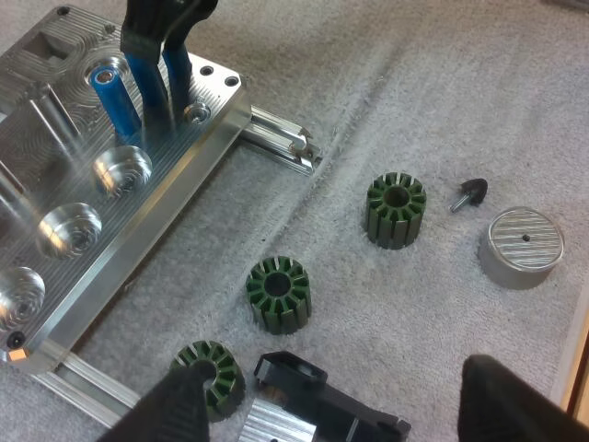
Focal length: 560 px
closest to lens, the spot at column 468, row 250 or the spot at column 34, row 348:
the spot at column 34, row 348
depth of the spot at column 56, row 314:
317 mm
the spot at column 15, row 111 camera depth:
386 mm
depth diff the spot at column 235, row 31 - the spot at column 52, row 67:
85 mm
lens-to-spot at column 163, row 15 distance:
311 mm
